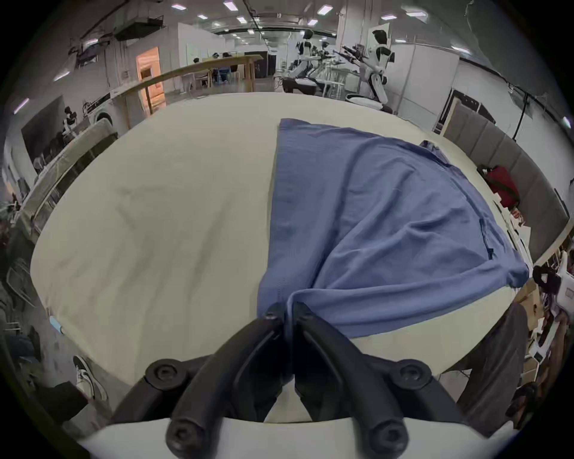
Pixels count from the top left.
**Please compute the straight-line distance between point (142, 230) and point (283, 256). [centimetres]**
17.5

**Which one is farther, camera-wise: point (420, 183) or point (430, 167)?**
point (430, 167)

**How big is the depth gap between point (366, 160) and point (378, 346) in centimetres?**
16.0

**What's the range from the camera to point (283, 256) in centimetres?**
15.0

